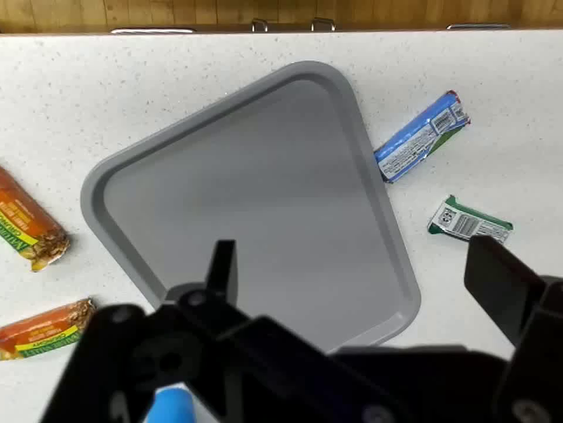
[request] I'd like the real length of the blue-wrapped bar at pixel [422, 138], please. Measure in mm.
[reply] approx. 116mm
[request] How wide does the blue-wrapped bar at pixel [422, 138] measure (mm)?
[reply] approx. 45mm
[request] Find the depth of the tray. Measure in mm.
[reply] approx. 484mm
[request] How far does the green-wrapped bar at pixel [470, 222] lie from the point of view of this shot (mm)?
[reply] approx. 554mm
